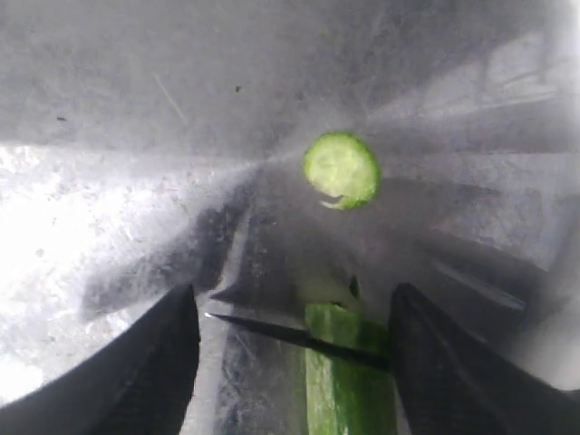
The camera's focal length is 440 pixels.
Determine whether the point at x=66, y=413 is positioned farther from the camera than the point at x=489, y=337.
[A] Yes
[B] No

B

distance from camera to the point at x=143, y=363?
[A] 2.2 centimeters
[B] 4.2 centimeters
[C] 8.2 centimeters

C

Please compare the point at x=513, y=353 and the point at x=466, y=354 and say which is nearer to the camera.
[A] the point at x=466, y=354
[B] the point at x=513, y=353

A

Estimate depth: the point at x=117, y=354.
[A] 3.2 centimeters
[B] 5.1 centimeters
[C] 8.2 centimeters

C

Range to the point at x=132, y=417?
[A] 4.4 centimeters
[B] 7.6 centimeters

B

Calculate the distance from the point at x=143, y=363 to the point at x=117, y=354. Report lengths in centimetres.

0.5 centimeters.

